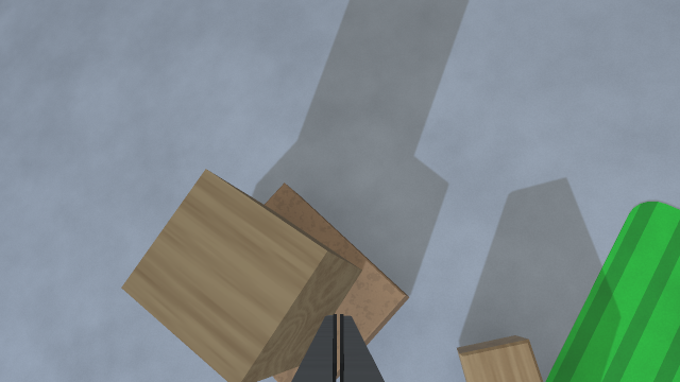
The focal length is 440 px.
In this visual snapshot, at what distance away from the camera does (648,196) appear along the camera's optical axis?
0.801ft

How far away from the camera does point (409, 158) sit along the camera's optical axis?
28.1cm

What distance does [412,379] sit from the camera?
9.67 inches

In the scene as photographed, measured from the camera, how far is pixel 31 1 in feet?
1.311

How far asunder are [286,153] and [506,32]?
0.168 metres

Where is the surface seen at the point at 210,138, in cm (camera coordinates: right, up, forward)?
(-9.4, 3.8, 31.8)

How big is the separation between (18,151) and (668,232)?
1.504 ft

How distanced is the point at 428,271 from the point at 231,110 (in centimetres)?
18.1

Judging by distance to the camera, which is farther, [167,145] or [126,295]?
[167,145]

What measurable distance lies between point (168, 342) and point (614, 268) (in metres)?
0.271

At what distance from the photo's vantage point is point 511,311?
244 millimetres

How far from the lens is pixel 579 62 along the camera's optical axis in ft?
0.896

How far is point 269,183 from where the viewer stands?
29.8 centimetres

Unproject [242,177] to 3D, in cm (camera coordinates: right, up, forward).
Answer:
(-6.8, 0.9, 30.3)

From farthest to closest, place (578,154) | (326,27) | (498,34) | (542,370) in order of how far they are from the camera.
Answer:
(326,27)
(498,34)
(578,154)
(542,370)

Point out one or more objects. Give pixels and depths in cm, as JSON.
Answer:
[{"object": "block", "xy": [239, 282], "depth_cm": 16.7}]

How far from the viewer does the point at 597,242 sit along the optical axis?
9.59 inches

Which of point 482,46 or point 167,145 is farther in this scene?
point 167,145
